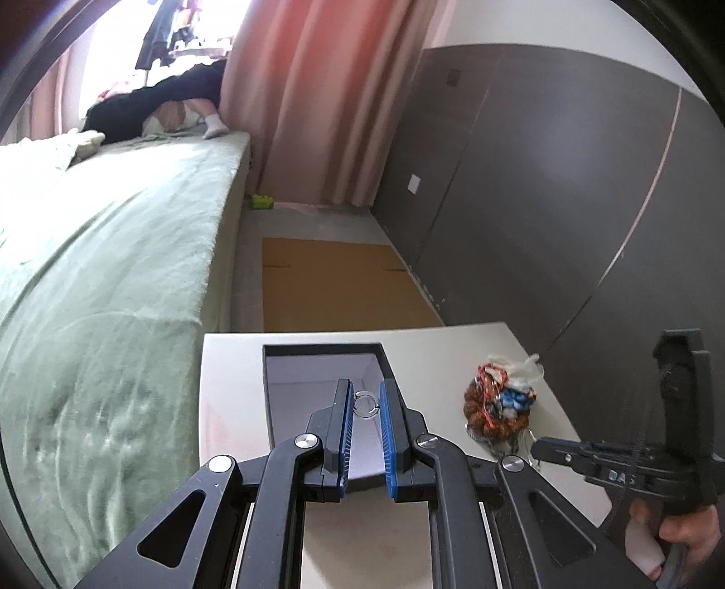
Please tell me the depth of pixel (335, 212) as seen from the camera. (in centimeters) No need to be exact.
Around 163 cm.
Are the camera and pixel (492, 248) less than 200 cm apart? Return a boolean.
True
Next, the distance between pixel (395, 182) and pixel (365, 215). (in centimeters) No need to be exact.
Around 33 cm.
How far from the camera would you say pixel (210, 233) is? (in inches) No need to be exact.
Around 16 in.
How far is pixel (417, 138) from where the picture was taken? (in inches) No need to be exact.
Around 48 in.
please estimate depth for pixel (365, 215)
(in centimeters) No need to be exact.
Around 170 cm.
